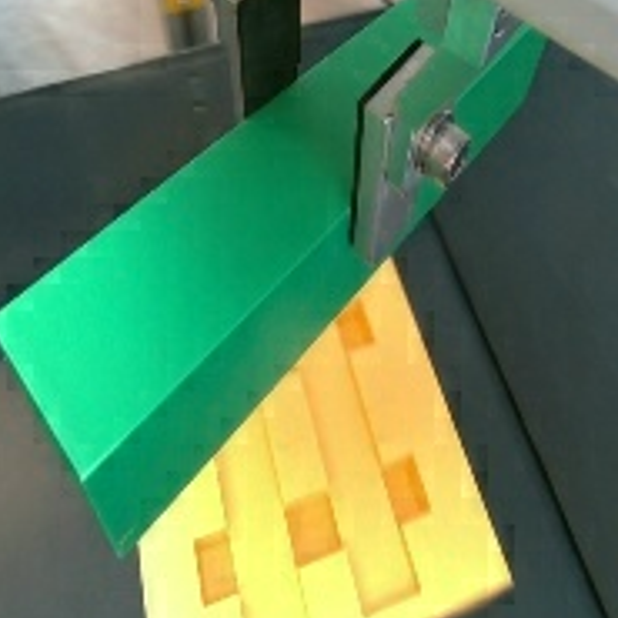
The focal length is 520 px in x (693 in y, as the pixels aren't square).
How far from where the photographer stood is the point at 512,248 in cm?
46.1

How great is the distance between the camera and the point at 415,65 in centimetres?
12.5

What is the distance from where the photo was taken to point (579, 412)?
1.339ft

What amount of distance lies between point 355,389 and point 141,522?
288 millimetres

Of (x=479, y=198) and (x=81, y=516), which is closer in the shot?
(x=81, y=516)

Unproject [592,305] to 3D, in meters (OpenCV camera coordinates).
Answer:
(0.220, -0.002, 0.410)

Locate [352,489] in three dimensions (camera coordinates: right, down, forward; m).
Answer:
(0.030, 0.096, 0.373)

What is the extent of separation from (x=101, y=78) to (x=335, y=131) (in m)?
0.299

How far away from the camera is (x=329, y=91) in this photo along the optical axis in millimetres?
165

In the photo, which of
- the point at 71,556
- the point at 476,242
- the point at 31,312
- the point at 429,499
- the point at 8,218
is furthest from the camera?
the point at 476,242

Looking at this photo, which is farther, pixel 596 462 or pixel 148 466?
pixel 596 462

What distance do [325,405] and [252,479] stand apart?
69 mm

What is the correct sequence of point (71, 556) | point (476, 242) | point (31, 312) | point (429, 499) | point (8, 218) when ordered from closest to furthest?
point (31, 312) → point (429, 499) → point (71, 556) → point (8, 218) → point (476, 242)

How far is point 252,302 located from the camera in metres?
0.124

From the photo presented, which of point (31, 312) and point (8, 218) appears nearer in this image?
point (31, 312)

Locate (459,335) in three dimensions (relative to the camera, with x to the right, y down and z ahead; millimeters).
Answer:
(136, 18, 478)

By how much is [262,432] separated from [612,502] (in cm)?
25.7

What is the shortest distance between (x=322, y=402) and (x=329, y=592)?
0.104 meters

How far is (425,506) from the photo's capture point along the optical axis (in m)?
0.366

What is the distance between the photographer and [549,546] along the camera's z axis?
1.333ft

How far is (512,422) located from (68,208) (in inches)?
15.76

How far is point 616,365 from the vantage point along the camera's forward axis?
15.51 inches

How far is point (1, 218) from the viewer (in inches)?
16.44
